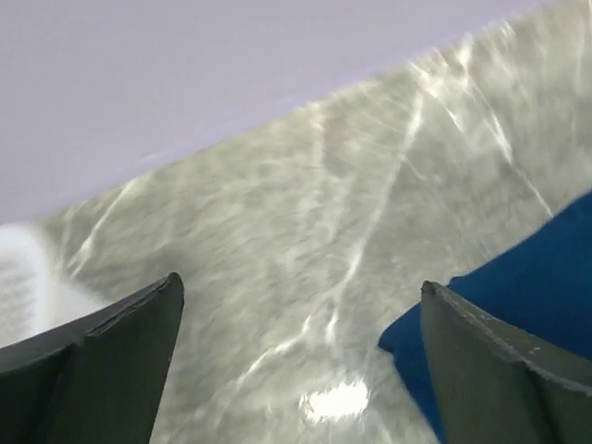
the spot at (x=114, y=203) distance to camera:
35.5 cm
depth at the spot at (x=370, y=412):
22.8 cm
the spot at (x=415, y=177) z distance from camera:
25.6 cm
